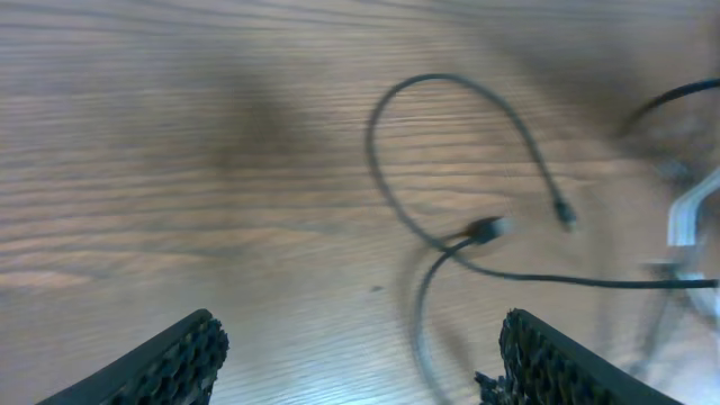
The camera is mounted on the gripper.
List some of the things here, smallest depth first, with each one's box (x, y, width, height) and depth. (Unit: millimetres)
- black cable: [412, 238, 63, 167]; 285 mm
- black cable: [619, 79, 101, 58]; 437 mm

